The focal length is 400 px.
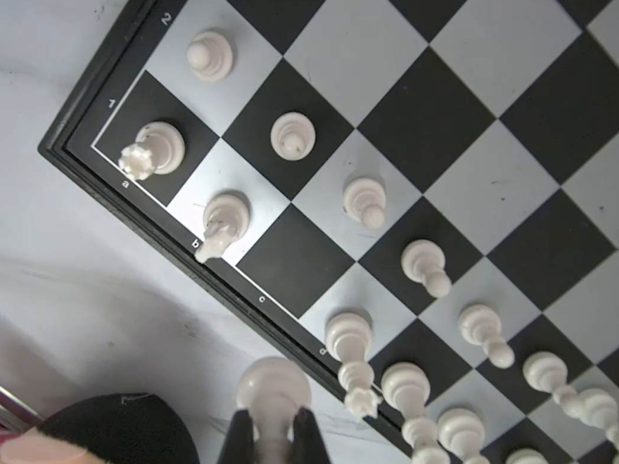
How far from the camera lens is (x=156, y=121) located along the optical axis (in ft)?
0.465

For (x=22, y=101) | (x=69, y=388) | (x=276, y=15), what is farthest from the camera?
(x=69, y=388)

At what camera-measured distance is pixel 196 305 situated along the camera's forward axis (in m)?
0.192

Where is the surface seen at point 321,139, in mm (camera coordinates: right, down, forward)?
(4, -33, 148)

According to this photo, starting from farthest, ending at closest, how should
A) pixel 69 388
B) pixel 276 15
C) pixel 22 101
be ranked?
1. pixel 69 388
2. pixel 22 101
3. pixel 276 15

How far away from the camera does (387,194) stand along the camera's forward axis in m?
0.156

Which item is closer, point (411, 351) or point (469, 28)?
point (469, 28)

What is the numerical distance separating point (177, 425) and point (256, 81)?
0.155 metres

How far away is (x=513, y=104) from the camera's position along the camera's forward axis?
148 mm

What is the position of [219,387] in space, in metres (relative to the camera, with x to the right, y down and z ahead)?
(-0.048, 0.076, 0.210)

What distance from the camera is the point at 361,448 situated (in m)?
0.227

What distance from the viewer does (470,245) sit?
166 mm

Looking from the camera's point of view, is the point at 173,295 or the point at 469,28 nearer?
the point at 469,28

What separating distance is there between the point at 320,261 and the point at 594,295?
0.367ft

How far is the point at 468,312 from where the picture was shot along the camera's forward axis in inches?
6.79

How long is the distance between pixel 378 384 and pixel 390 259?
0.189 ft

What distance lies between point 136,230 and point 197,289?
0.152ft

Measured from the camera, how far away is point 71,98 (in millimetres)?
136

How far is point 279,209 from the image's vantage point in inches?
6.15

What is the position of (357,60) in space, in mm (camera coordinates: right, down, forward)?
(16, -57, 139)

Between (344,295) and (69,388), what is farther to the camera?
(69,388)

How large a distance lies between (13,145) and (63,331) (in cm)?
9.0

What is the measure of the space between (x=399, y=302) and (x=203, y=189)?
9.2 cm
